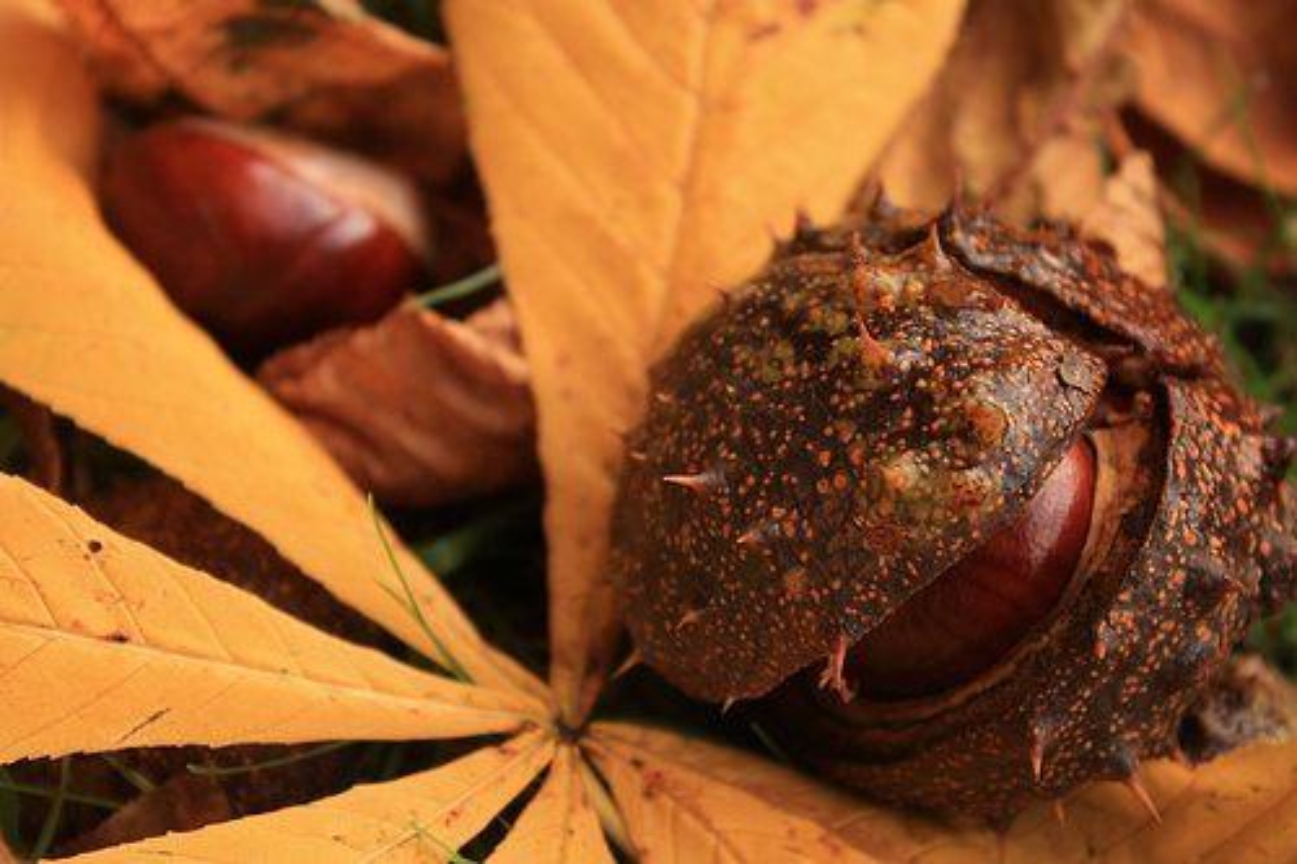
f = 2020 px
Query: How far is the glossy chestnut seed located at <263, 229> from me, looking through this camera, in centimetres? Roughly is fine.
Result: It's 19 centimetres away.
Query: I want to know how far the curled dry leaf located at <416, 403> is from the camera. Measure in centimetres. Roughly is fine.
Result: Depth: 18 centimetres.
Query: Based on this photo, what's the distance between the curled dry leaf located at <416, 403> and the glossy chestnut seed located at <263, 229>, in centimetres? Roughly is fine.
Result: Close to 2 centimetres.
